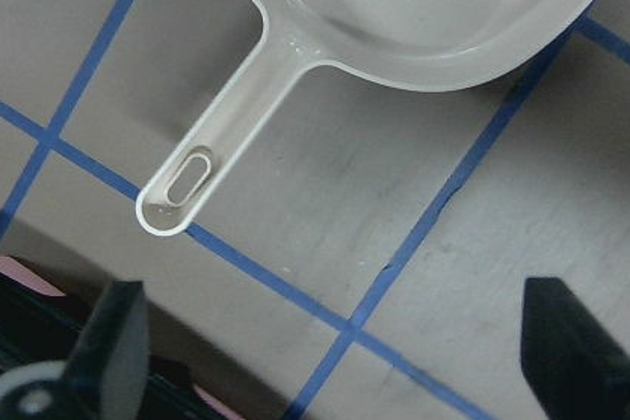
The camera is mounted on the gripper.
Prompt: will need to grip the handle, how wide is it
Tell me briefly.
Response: Roughly 3.0 centimeters.

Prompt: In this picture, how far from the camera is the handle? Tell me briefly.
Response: 38.4 centimeters from the camera.

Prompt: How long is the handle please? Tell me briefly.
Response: Roughly 13.2 centimeters at its longest.

